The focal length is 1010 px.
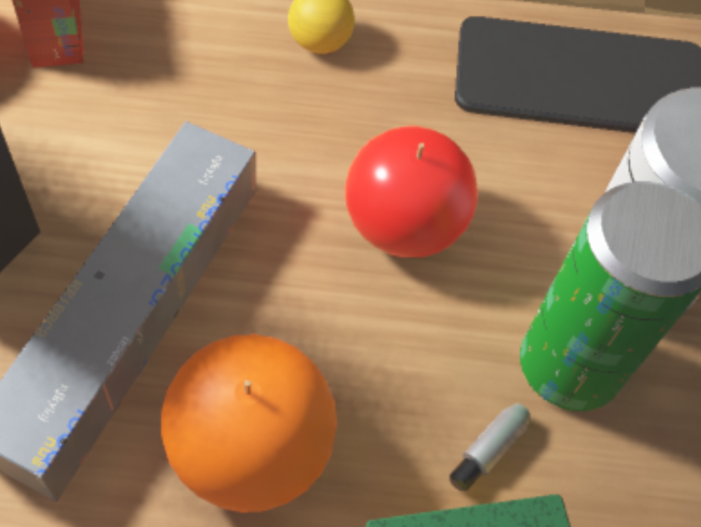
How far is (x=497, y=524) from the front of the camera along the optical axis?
44.0 centimetres

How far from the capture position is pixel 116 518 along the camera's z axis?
467 mm

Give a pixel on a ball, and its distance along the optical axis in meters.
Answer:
(321, 19), 0.578 meters

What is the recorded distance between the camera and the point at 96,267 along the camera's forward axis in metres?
0.486

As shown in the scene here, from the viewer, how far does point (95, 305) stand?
47.6 cm

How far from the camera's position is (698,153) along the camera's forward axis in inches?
17.34

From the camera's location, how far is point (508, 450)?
489 millimetres

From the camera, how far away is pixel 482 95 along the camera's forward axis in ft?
1.946

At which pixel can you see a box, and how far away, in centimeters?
[115,312], 47.5 centimeters
